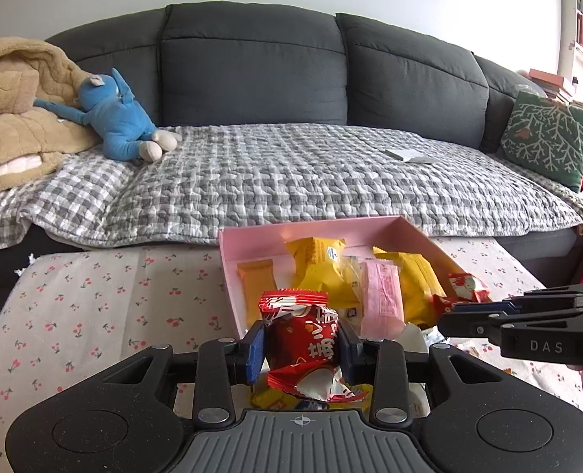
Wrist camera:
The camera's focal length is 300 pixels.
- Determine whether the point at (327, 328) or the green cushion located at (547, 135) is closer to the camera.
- the point at (327, 328)
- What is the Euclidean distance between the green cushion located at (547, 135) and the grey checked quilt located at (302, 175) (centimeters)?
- 100.7 cm
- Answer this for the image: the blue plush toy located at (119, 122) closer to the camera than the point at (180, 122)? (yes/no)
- yes
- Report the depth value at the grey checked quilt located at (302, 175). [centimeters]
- 46.4 cm
